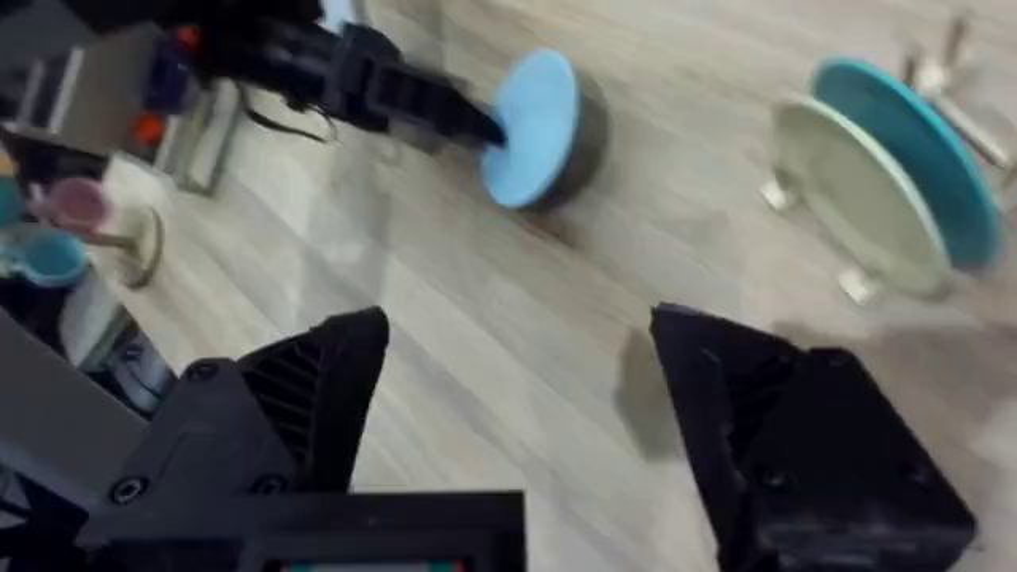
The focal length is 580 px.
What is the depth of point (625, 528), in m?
0.390
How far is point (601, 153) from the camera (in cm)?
42.7
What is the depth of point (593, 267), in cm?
42.1
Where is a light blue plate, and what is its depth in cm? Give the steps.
Location: (537, 97)
Edges: (515, 207), (551, 51)
Apparent size = √((551 − 515)² + (207 − 51)²) = 160 px
True size ≈ 11.5 cm
Depth = focal length × true size / apparent size = 580 × 11.5 / 160 = 41.7 cm
